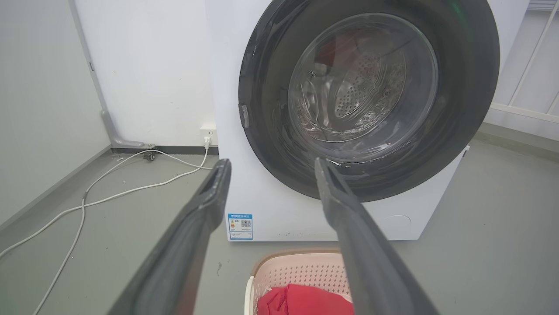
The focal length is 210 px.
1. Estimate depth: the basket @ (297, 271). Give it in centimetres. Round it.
52 cm
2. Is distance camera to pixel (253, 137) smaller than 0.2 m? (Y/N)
N
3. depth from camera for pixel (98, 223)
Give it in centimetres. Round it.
76 cm
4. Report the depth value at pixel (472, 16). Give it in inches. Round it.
13 in
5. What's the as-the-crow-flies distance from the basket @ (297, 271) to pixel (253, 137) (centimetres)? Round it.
35 cm
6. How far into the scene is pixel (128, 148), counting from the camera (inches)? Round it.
45 in
